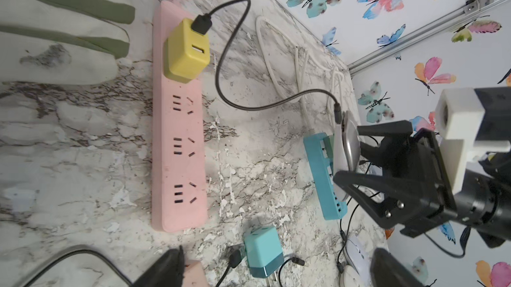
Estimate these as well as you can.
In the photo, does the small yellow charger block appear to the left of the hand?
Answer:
yep
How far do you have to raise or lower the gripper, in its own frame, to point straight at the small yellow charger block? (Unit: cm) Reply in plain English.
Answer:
Roughly 6.4cm up.
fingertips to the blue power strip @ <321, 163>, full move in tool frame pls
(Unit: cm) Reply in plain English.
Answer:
It's 9.3cm right, 15.4cm down and 29.2cm forward.
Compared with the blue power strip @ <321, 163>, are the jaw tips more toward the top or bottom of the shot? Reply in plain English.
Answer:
The jaw tips are nearer the bottom of the shot than the blue power strip @ <321, 163>.
